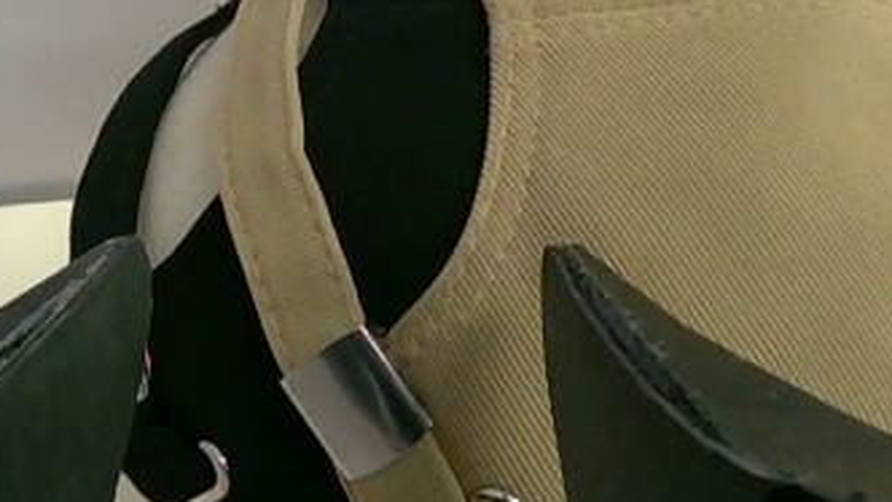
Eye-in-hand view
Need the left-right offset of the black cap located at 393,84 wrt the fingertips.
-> Right by 0.6 centimetres.
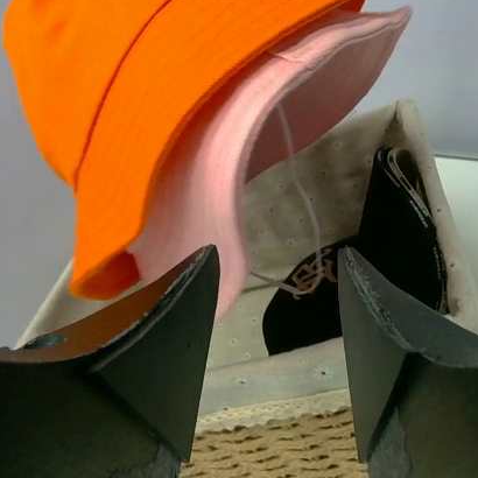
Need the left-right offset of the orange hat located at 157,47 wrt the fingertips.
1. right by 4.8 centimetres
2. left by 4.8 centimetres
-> 2. left by 4.8 centimetres
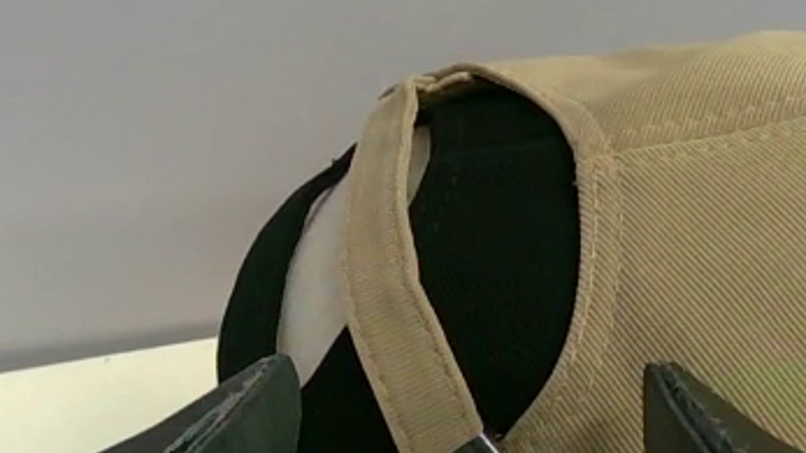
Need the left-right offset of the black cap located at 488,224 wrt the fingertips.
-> Right by 0.2 centimetres.
